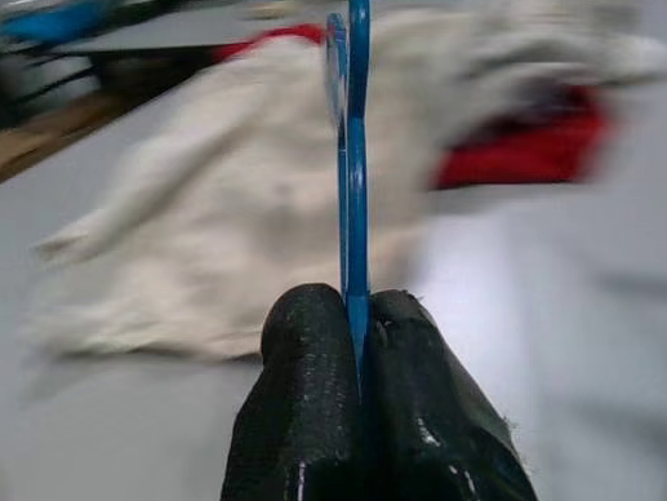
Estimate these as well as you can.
Judging from the image, how far is the spot at (x=394, y=375) from the spot at (x=484, y=70) (millimeters)? Digits only.
=> 333
If you stretched a string from the spot at (x=601, y=176) straight to the spot at (x=604, y=274), how long would it be (millimeters)? Digits only.
=> 97
Say the depth of the spot at (x=601, y=176). (Unit: millimeters) Digits only.
=> 331
Of the spot at (x=472, y=218) and the spot at (x=12, y=488), is the latter farther from the camera? Reply YES or NO.
=> NO
Find the depth of the spot at (x=604, y=274). (Unit: millimeters) Digits only.
=> 260
distance camera the spot at (x=394, y=375)
(Unit: millimeters) Digits only.
=> 68
camera to the spot at (x=484, y=70) distance pls
(Unit: millimeters) Digits only.
=> 358
